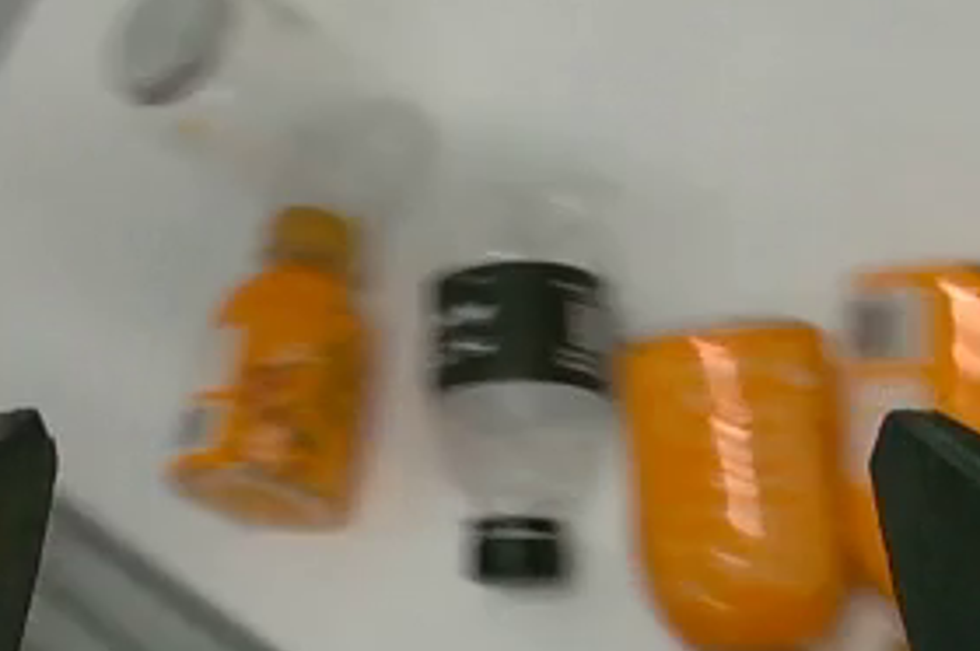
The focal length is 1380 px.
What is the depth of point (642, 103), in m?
0.534
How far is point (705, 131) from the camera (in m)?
0.512
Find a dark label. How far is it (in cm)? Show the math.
Location: (509, 320)
Edge pixels: (431, 325), (609, 329)
Apparent size = sqrt((609 - 431)**2 + (329 - 325)**2) = 178 px
Real size ~ 6.0 cm
Distance = focal length * real size / apparent size = 1380 * 6.0 / 178 = 46.5 cm
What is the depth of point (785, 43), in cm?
50.8
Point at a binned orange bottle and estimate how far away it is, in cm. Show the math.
Location: (726, 407)
Edge pixels: (639, 545), (839, 535)
Apparent size = sqrt((839 - 639)**2 + (545 - 535)**2) = 200 px
Real size ~ 5.5 cm
Distance = focal length * real size / apparent size = 1380 * 5.5 / 200 = 38.0 cm
